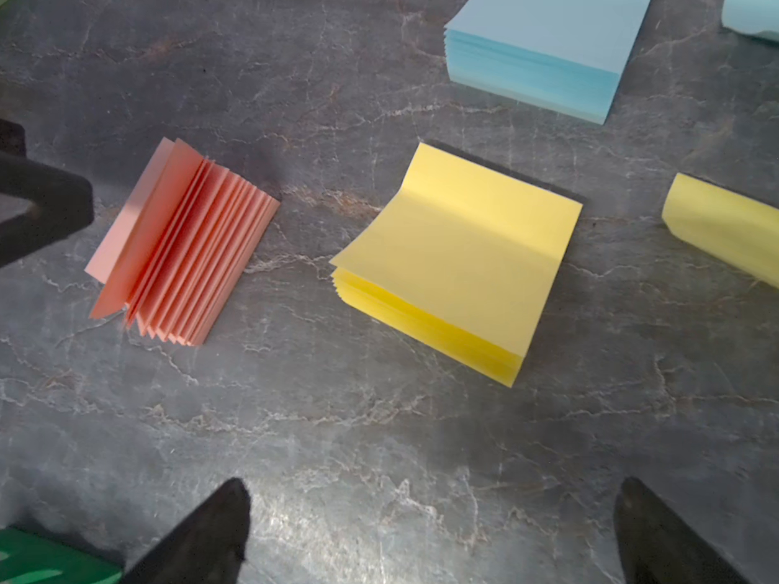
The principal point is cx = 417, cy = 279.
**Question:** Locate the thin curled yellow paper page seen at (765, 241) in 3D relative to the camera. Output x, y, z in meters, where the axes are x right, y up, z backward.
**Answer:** [0.130, 0.010, -0.160]

